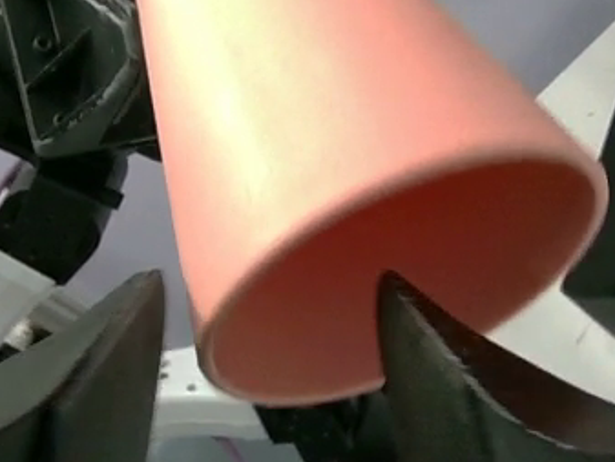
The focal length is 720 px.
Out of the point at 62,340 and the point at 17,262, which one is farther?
the point at 17,262

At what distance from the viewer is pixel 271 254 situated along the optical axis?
0.117 meters

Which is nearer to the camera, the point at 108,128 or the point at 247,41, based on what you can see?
the point at 247,41

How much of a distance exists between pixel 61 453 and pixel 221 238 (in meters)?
0.054

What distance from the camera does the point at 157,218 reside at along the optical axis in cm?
76.3

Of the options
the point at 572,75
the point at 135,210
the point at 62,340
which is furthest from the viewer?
the point at 135,210

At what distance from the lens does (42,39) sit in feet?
0.811

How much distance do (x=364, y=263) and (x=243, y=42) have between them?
0.063 meters

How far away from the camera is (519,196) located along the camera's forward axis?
0.157 m

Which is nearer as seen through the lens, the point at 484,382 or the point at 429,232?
the point at 484,382

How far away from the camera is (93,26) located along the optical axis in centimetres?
22.0

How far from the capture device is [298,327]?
0.168 metres

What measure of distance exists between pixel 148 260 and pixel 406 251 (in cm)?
64.5

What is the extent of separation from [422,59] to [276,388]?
0.079 m

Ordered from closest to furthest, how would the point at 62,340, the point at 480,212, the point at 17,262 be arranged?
the point at 62,340
the point at 480,212
the point at 17,262

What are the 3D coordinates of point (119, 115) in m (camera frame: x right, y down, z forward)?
(-0.066, -0.040, 0.247)

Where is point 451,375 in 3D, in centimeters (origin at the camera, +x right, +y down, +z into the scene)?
(1.8, 1.8, 9.1)

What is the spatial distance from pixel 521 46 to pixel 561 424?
68.7cm

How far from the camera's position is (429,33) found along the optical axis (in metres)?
0.139

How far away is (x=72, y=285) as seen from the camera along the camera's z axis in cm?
79.1

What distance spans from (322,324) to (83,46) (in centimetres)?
12.8

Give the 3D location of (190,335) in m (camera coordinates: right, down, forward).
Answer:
(-0.136, 0.120, 0.837)

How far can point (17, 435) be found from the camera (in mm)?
66
